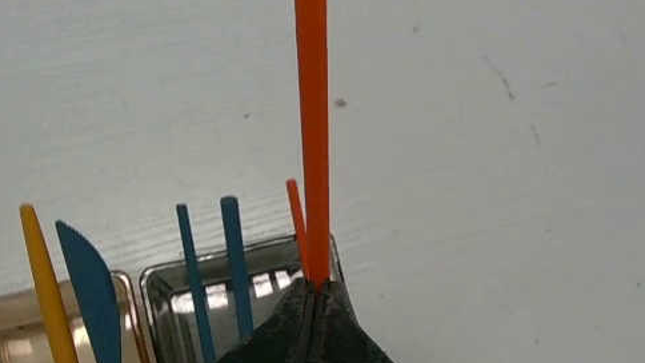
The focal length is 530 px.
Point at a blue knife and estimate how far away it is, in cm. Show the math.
Location: (87, 268)
Endpoints: (77, 302), (114, 291)
Span in pixels = sqrt((114 - 77)^2 + (302 - 291)^2) = 39 px
Physical span: about 1.4 cm
Distance from the camera = focal length * physical span / span in pixels = 530 * 1.4 / 39 = 19.0 cm
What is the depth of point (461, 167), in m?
0.313
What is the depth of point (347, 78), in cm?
30.8
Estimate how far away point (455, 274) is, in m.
0.298
